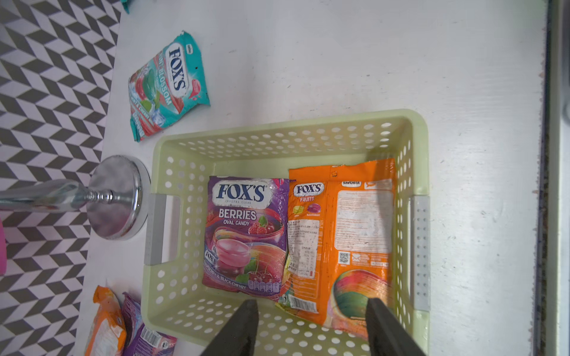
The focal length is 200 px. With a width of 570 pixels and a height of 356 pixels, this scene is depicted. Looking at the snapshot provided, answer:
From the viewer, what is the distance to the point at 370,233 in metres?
0.218

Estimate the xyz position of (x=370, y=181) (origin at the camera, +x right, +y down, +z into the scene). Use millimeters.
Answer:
(79, -9, 224)

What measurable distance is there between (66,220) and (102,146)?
149 mm

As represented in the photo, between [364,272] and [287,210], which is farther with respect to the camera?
[287,210]

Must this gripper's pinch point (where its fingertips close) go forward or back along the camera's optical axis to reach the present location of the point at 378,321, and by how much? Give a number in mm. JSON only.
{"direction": "back", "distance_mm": 20}

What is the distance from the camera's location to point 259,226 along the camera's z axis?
0.825 ft

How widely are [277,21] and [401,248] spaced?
0.332 metres

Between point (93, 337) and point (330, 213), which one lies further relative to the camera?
point (93, 337)

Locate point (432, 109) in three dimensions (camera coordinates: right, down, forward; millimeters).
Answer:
(147, -85, 223)

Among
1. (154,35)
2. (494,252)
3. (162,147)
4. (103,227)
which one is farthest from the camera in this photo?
(154,35)

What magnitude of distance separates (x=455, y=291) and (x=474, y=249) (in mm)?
45

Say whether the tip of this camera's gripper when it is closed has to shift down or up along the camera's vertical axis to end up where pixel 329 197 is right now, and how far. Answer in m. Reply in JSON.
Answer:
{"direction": "up", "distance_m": 0.042}

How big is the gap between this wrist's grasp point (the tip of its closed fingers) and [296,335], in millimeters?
146

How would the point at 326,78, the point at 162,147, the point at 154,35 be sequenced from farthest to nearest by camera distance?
the point at 154,35 → the point at 326,78 → the point at 162,147

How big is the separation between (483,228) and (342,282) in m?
0.152

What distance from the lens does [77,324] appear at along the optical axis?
1.335 ft

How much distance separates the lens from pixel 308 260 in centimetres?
22.8

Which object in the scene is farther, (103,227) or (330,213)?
(103,227)

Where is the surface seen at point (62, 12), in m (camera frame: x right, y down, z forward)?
(-0.426, -0.298, 0.361)

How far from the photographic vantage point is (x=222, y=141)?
22.7 cm

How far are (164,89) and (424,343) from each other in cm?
43.4

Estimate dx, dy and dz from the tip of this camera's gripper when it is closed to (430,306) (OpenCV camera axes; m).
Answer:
(0.091, 0.027, 0.046)

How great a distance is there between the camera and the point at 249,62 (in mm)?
306

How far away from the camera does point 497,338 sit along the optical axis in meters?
0.193

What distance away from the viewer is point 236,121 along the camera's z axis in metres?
0.306

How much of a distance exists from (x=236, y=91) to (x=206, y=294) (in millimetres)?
286

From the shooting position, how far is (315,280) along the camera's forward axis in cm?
22.2
